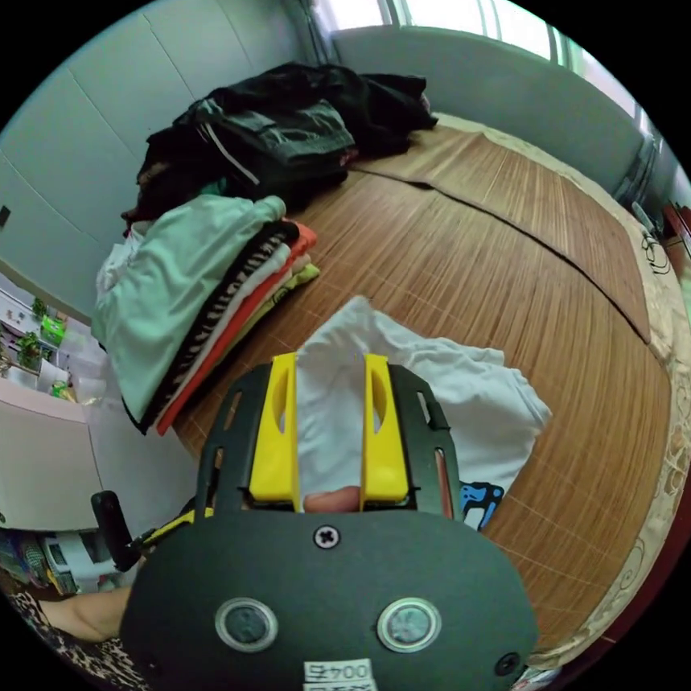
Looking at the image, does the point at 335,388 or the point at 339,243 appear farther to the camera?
the point at 339,243

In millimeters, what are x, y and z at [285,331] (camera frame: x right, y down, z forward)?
(-109, -28, 397)

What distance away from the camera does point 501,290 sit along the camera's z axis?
0.366m

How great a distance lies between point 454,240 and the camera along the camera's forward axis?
0.420 m

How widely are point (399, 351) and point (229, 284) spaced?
277 mm

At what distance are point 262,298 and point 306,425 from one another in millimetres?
227

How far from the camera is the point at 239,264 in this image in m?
0.315

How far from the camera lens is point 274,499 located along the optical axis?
0.055m

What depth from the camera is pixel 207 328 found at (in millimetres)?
317

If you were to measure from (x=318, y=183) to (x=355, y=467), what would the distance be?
25.52 inches

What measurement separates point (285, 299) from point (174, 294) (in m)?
0.205

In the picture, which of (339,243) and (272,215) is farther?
(339,243)

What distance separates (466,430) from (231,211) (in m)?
0.523

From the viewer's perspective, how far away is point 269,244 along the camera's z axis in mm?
335

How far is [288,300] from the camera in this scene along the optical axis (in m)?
0.421

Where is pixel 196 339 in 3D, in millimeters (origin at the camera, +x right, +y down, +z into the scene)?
(-236, -14, 310)

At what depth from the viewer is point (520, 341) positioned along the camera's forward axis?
32.8 cm

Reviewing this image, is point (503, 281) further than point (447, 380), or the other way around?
point (503, 281)

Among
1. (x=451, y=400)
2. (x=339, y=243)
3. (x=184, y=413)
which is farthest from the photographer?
(x=339, y=243)

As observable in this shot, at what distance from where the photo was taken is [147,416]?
0.278 meters

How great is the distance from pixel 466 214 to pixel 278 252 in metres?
0.438

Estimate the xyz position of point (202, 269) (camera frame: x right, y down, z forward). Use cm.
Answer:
(-22.2, -12.5, 30.0)

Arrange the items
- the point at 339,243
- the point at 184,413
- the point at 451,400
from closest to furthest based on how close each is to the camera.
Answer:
the point at 451,400 < the point at 184,413 < the point at 339,243
